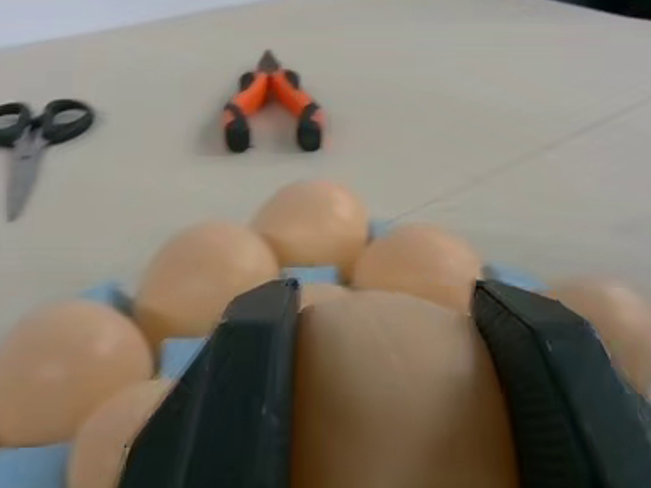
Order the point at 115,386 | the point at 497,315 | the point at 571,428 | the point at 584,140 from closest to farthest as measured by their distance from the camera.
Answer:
1. the point at 571,428
2. the point at 497,315
3. the point at 115,386
4. the point at 584,140

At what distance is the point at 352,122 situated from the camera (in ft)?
1.342

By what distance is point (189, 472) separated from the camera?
5.8 centimetres

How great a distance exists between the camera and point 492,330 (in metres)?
0.085

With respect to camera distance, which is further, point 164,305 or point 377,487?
point 164,305

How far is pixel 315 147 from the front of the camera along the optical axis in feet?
1.205

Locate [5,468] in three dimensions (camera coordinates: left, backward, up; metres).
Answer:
(0.072, -0.147, -0.050)

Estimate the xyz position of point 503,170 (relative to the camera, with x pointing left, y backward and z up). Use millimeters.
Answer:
(-96, -357, 40)

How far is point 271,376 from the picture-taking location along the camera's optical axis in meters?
0.066

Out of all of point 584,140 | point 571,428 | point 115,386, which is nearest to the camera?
point 571,428

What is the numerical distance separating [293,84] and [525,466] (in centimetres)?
36.5

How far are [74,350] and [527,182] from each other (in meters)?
0.254

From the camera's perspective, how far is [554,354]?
0.068m

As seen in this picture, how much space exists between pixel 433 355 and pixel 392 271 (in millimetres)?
107

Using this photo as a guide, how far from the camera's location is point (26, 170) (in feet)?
1.118

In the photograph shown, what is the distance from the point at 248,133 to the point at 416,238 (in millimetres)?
186

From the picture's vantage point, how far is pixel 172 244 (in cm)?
19.9

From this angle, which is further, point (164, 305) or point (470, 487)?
point (164, 305)

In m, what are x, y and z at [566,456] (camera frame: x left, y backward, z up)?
(-0.022, -0.060, -0.020)

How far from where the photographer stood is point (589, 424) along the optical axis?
5.9cm

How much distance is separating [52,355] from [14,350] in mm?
11

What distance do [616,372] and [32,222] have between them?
29.2 centimetres

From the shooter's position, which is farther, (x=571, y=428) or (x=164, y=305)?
(x=164, y=305)
